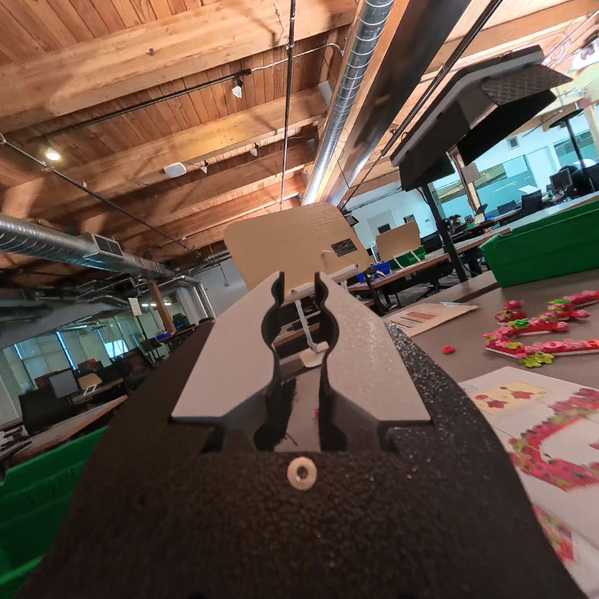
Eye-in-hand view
Can you tell how far point (242, 3) is from the camera? -> The camera is 2125 millimetres from point (242, 3).
Tell me the distance from the camera to the white stand at pixel (301, 291). -> It's about 552 millimetres away.
Find out if point (582, 284) is farther than 800 millimetres from the camera
(yes/no) -> No
Seen from the camera, which is farther off, the printed instruction sheet at pixel (531, 421) or the green bin at pixel (544, 249)? -> The green bin, by depth.
Along the viewing direction, how far away is point (581, 577)? -> About 106 millimetres.
If I'm looking through this camera, how far away is point (492, 258)? -> That's 546 millimetres.
Compute the depth of point (35, 514) in camera coordinates. -> Maybe 275 millimetres.
